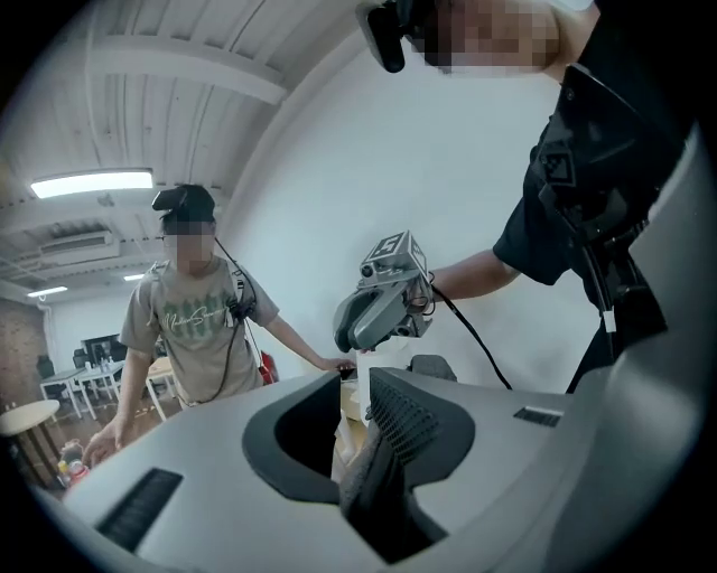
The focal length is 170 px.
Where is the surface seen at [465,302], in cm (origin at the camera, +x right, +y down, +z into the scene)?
(38.2, 7.4, 52.2)

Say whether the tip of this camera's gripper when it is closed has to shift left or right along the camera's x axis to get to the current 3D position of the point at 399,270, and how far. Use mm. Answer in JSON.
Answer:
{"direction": "right", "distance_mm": 54}

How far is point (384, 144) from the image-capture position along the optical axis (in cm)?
62.7

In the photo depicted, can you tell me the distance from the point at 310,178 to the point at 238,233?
1489 mm

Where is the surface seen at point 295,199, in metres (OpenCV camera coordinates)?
(-0.401, -0.551, 1.039)

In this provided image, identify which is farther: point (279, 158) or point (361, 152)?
point (279, 158)

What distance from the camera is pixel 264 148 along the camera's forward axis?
1.157m

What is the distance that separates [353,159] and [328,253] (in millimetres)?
502

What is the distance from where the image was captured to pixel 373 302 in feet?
0.638

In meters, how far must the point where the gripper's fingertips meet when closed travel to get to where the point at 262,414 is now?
0.072

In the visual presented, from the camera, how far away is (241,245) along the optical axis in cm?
177.1

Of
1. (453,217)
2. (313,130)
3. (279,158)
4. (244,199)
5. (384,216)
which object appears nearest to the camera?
(453,217)

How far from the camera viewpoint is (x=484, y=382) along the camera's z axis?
46.9 cm

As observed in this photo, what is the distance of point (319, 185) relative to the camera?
889mm

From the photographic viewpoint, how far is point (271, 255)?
4.273 ft

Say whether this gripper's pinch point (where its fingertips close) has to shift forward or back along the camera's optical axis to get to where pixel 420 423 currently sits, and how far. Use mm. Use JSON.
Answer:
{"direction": "back", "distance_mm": 51}

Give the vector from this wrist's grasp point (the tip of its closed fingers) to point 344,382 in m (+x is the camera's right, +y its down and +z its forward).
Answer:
(-0.051, 0.363, 0.526)

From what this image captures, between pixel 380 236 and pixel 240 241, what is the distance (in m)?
1.867

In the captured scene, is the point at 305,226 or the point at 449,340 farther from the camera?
the point at 305,226

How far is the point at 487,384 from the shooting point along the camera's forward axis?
0.461 meters

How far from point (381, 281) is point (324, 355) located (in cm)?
94.3

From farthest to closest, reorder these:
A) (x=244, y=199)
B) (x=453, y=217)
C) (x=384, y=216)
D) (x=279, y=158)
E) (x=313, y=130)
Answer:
1. (x=244, y=199)
2. (x=279, y=158)
3. (x=313, y=130)
4. (x=384, y=216)
5. (x=453, y=217)

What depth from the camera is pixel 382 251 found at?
258mm

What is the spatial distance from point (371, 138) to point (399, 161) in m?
0.218

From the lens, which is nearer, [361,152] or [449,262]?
[449,262]

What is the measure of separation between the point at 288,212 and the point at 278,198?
0.675 ft

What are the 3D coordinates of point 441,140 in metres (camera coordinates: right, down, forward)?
(0.330, -0.537, 0.489)
